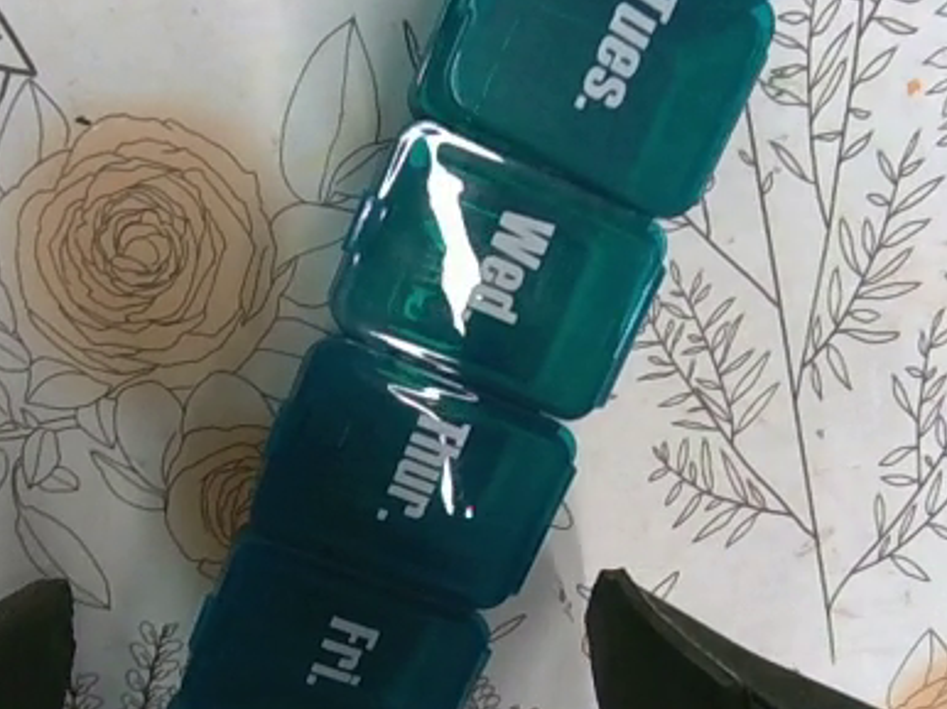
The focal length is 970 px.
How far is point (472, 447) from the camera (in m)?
0.13
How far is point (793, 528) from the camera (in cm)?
16.1
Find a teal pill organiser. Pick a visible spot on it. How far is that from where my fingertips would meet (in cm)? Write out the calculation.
Where the fingertips would meet: pixel (330, 601), depth ~ 14.9 cm
Teal pill organiser: pixel (489, 271), depth ~ 12.2 cm
Forward = object depth - fingertip depth = 12.2 - 14.9 = -2.7 cm
Right of the fingertips ~ 2.0 cm
Down from the fingertips ~ -4.5 cm
Straight-line distance = sqrt(forward**2 + right**2 + down**2) = sqrt((-2.7)**2 + 2.0**2 + (-4.5)**2) = 5.6 cm
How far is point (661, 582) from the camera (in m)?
0.16
